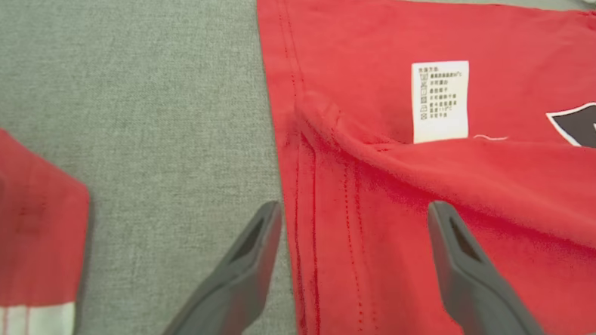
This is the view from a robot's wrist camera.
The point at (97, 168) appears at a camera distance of 152 millimetres.
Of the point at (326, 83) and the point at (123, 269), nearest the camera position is the point at (123, 269).
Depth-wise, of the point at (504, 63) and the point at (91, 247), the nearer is the point at (91, 247).
